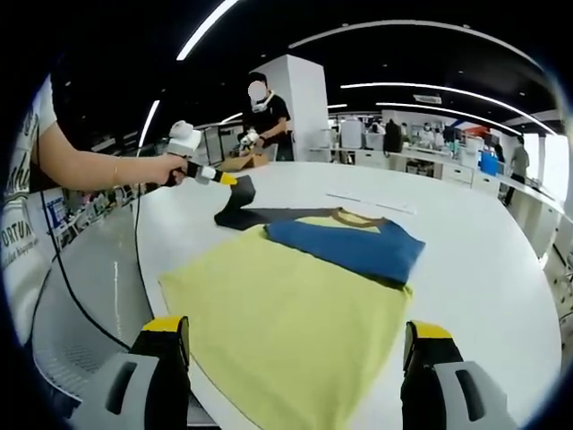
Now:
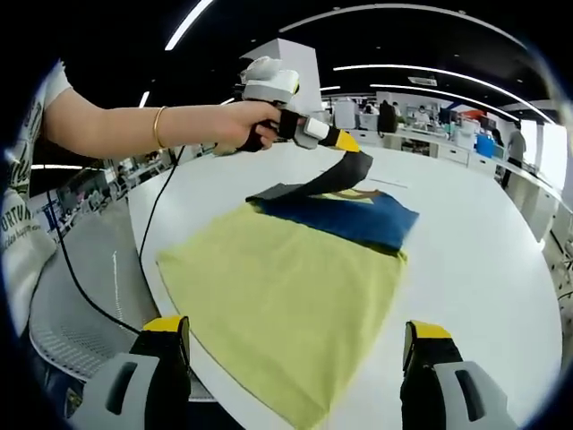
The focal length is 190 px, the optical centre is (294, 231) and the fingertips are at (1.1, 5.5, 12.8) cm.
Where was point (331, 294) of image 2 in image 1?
[336, 328]
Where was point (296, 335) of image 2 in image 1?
[300, 368]
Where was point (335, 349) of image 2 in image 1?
[337, 386]
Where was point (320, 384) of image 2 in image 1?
[322, 419]
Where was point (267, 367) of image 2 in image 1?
[270, 398]
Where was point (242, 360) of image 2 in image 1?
[244, 390]
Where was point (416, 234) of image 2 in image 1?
[422, 264]
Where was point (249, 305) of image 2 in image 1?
[252, 335]
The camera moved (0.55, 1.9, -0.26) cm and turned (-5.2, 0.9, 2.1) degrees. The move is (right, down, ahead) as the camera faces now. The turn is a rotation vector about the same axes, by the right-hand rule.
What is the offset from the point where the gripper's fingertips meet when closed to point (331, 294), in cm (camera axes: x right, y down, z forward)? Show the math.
Match in image 1: (336, 328)
Lens distortion: too large to triangulate
Estimated depth ≈ 19.9 cm
Right of the camera ≈ 4.1 cm
Down from the camera ≈ 6.9 cm
From the fingertips = (right, down, depth) - fingertips = (4.1, 6.9, 19.9) - (1.1, 5.5, 12.8) = (3.0, 1.4, 7.1) cm
If I closed now, would that point be between the fingertips? no
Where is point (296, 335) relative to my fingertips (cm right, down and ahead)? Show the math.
Match in image 1: (300, 368)
Lens distortion: too large to triangulate
Estimated depth ≈ 16.4 cm
Right of the camera ≈ 0.2 cm
Down from the camera ≈ 10.0 cm
From the fingertips = (right, down, depth) - fingertips = (0.2, 10.0, 16.4) - (1.1, 5.5, 12.8) = (-0.9, 4.5, 3.6) cm
If I closed now, would that point be between the fingertips? no
